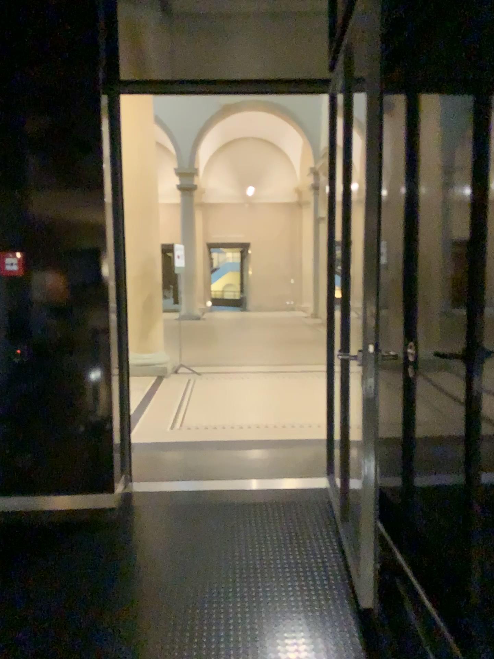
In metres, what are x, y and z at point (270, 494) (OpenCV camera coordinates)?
(0.15, 1.04, 3.45)

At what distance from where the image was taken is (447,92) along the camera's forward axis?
6.45 ft

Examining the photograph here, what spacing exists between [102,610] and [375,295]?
1.77 m

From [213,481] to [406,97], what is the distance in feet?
8.59

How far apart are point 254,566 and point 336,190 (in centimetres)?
203

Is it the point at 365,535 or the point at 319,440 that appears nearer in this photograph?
the point at 365,535

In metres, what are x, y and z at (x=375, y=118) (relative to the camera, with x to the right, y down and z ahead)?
(0.49, -0.81, 2.08)

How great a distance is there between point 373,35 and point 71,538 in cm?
275

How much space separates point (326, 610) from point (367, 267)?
4.83 ft

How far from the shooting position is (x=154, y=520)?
3.14 m

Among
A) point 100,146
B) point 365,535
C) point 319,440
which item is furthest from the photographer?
point 319,440

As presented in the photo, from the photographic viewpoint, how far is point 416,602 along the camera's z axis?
2.23m

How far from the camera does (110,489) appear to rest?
330cm

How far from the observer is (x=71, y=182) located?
3.09m

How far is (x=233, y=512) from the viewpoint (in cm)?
323

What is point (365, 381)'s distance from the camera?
7.04ft

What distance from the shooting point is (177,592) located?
8.17 ft

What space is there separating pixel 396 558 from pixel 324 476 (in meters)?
1.28

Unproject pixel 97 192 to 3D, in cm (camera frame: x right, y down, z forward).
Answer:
(-85, -78, 311)

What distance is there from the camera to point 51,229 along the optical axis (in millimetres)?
3114

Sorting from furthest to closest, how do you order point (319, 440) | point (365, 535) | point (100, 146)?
1. point (319, 440)
2. point (100, 146)
3. point (365, 535)
